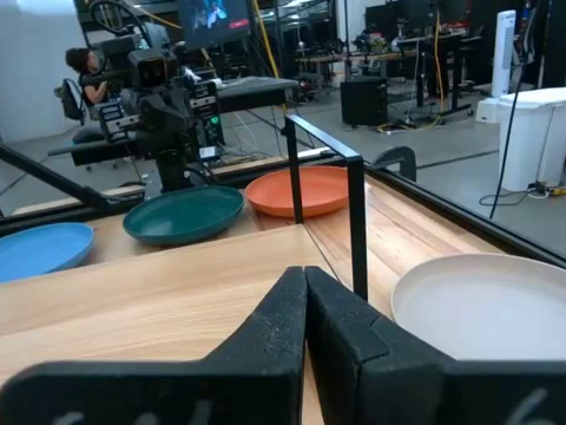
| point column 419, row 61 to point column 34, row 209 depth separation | 323.5 centimeters. |
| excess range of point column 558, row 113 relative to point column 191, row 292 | 192.5 centimeters. |
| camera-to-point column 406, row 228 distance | 52.8 centimeters. |
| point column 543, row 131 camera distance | 233.6 centimeters. |
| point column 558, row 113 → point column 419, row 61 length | 199.9 centimeters. |
